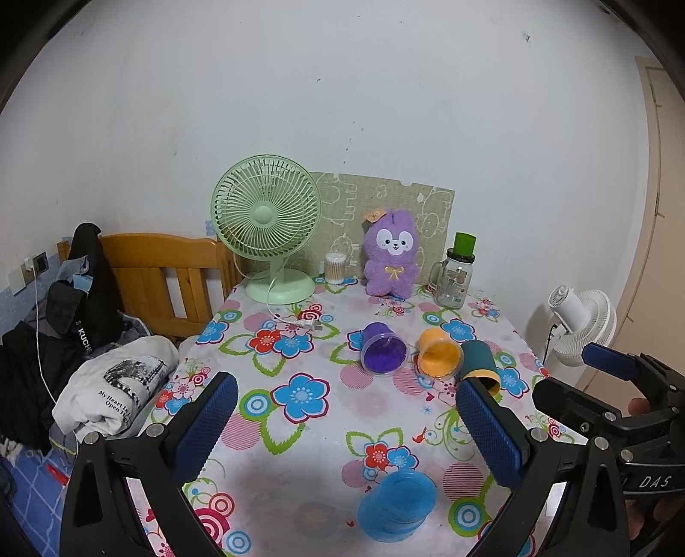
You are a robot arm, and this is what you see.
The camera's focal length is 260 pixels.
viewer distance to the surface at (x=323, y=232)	69.2 cm
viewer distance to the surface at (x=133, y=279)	69.7 cm
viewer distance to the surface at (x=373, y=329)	43.3 cm
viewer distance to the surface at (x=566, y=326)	64.4 cm
